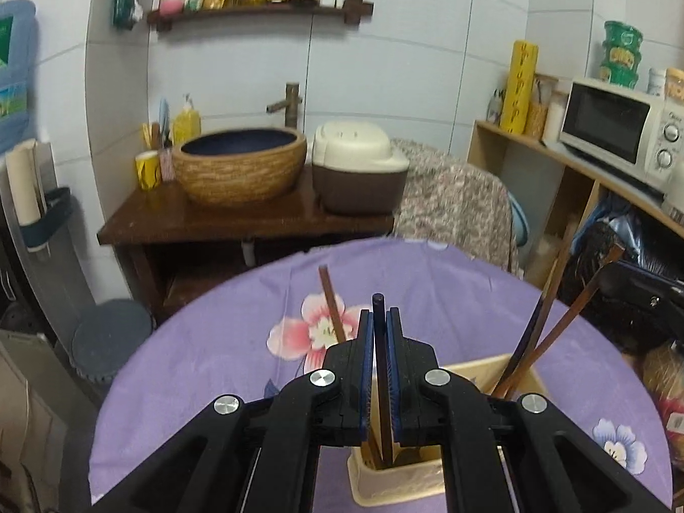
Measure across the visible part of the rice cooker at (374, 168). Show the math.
True size: about 21.6 cm
Endpoints: (313, 168), (408, 168)
Size in the image = 408 - 313 = 95 px
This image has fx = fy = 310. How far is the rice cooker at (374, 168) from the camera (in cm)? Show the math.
Depth = focal length * true size / size in the image = 310 * 21.6 / 95 = 70.5 cm
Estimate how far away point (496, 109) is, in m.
1.118
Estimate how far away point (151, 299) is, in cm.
69.1
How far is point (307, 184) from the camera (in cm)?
86.6
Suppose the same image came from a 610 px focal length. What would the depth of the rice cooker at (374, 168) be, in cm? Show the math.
Depth = focal length * true size / size in the image = 610 * 21.6 / 95 = 138.7 cm
